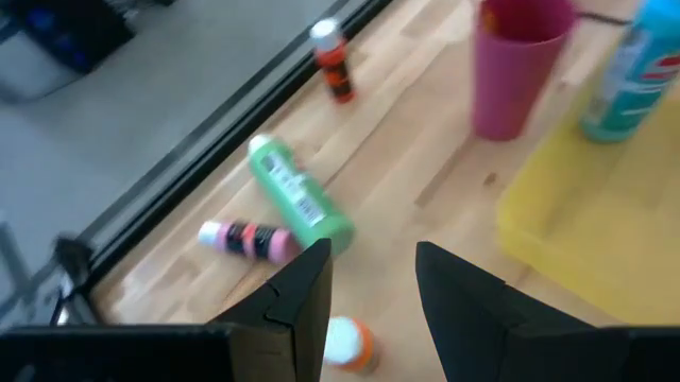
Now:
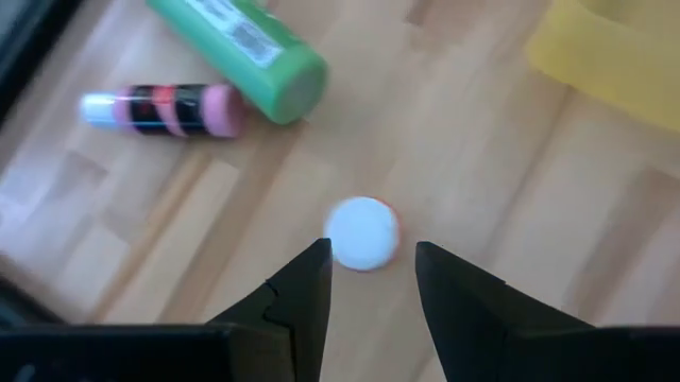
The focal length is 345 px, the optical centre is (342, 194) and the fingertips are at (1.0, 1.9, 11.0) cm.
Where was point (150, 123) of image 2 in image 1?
[235, 246]
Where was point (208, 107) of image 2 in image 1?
[273, 244]
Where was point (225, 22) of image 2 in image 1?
[295, 197]
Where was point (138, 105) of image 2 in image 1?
[232, 233]
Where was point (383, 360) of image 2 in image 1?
out of view
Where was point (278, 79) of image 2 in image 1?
[320, 233]
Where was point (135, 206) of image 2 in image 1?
[210, 300]
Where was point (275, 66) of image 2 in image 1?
[319, 225]
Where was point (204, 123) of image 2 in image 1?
[268, 253]
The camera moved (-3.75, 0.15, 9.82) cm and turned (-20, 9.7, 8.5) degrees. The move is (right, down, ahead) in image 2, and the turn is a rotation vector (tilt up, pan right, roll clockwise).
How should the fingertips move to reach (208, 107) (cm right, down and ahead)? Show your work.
Same point in image 1: (273, 244)
Lens distortion: small
Corrected for the turn = (273, 244) rotated by (20, -9.7, -8.5) degrees = (208, 137)
Disparity in y = 137 - 107 = 30 px
Pixels from centre = 137 - 194 = -57 px
Depth = (focal length * move down - pixels from centre * move ahead) / disparity = (345 * 0.15 - (-57) * 9.82) / 30 = (51.75 - (-559.74)) / 30 = 611.49 / 30 = 20.4 cm
Right of the camera = (x - centre x) * depth / focal length = (208 - 342) * 20.4 / 345 = -7.9 cm
Down from the camera = (y - centre y) * depth / focal length = (107 - 194) * 20.4 / 345 = -5.1 cm
From the fingertips = (right, down, depth) - fingertips = (-7.9, -5.1, 20.4) - (1.0, 1.9, 11.0) = (-8.9, -7.0, 9.4) cm
Is that point where the fingertips would close? no
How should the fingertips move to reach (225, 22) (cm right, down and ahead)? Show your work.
Same point in image 1: (295, 197)
Lens distortion: small
Corrected for the turn = (295, 197) rotated by (20, -9.7, -8.5) degrees = (220, 82)
Disparity in y = 82 - 22 = 60 px
Pixels from centre = 82 - 194 = -112 px
Depth = (focal length * move down - pixels from centre * move ahead) / disparity = (345 * 0.15 - (-112) * 9.82) / 60 = (51.75 - (-1099.84)) / 60 = 1151.59 / 60 = 19.2 cm
Right of the camera = (x - centre x) * depth / focal length = (225 - 342) * 19.2 / 345 = -6.5 cm
Down from the camera = (y - centre y) * depth / focal length = (22 - 194) * 19.2 / 345 = -9.6 cm
From the fingertips = (right, down, depth) - fingertips = (-6.5, -9.6, 19.2) - (1.0, 1.9, 11.0) = (-7.5, -11.5, 8.2) cm
Is that point where the fingertips would close? no
